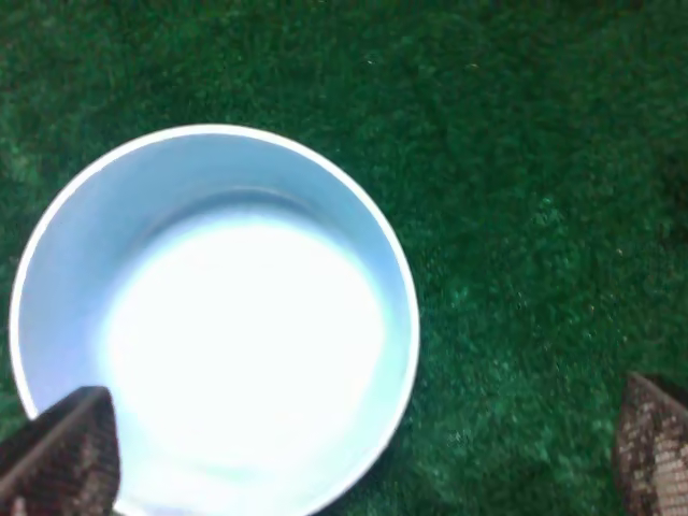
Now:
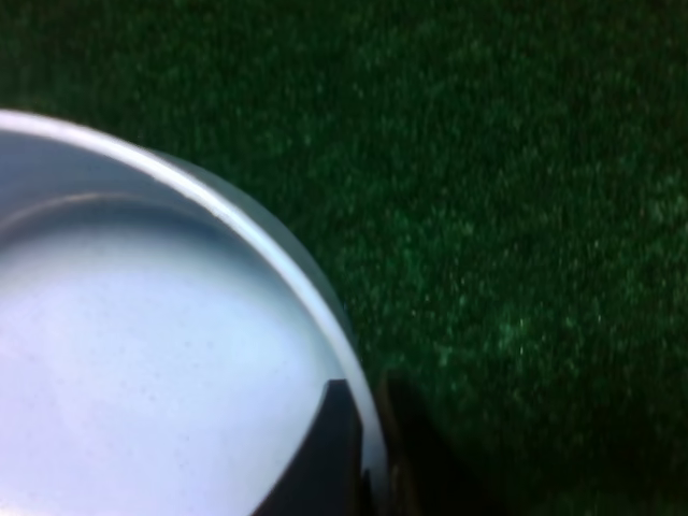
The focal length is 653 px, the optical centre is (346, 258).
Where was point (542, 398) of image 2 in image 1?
[480, 337]
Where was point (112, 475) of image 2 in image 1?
[218, 386]
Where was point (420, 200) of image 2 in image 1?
[400, 216]
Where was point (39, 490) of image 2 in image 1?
[173, 397]
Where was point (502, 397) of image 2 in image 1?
[455, 337]
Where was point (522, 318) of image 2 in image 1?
[465, 287]
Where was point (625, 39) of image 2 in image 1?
[515, 120]
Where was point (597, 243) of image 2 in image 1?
[507, 240]
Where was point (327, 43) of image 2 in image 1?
[342, 127]
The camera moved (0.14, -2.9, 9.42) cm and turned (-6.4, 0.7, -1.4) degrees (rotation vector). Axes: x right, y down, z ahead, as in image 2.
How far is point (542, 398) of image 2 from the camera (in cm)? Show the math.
Same point in image 1: (480, 337)
Lens distortion: small
Corrected for the turn = (480, 337) rotated by (6.4, -0.7, 1.4) degrees = (470, 267)
Parallax in y = 267 − 398 = -131 px
Pixels from centre = 267 − 258 = 9 px
Depth = (focal length × move down − pixels from centre × move ahead) ÷ parallax = (653 × (-2.9) − 9 × 9.42) ÷ (-131) = (-1893.7 − 84.78) ÷ (-131) = -1978.48 ÷ (-131) = 15.1 cm
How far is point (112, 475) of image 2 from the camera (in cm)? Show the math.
Same point in image 1: (218, 386)
Lens distortion: small
Corrected for the turn = (218, 386) rotated by (6.4, -0.7, 1.4) degrees = (210, 309)
Parallax in y = 309 − 475 = -166 px
Pixels from centre = 309 − 258 = 51 px
Depth = (focal length × move down − pixels from centre × move ahead) ÷ parallax = (653 × (-2.9) − 51 × 9.42) ÷ (-166) = (-1893.7 − 480.42) ÷ (-166) = -2374.12 ÷ (-166) = 14.3 cm
